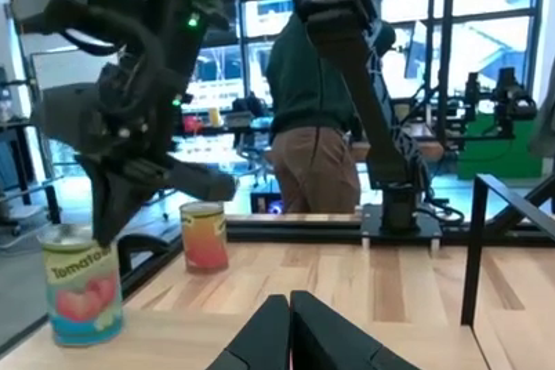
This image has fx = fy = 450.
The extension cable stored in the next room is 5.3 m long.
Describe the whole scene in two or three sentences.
Two cans stand on a light wooden table, with a dark robot arm reaching over the nearer one and another arm mounted at the back of the table. Behind the table, a person is facing away in a room with large windows. Dark gripper fingers show at the bottom of the view.

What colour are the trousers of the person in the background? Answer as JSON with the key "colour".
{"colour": "brown"}

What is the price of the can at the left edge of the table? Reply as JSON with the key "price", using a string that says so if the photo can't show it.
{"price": "can't tell from the photo"}

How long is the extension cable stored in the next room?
The extension cable is 5.3 m long.

Which way, and how far, should the hand shift sideways to be centered on the tomato can located at x=86, y=287?
14.9 cm left

